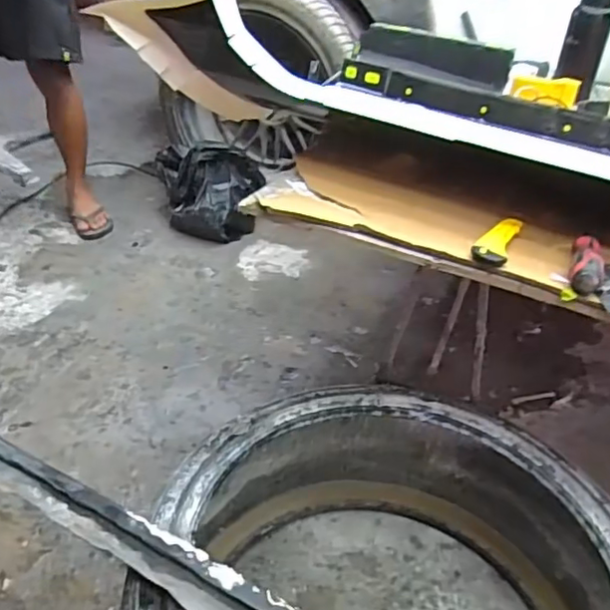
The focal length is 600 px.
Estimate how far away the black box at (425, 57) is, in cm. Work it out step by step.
Opposite edges: (359, 40), (510, 73)
True span ≈ 33.5 cm
Apparent span = sqrt((510 - 359)^2 + (73 - 40)^2) = 155 px
Distance from the camera = focal length * true span / apparent span = 600 * 33.5 / 155 = 129.7 cm
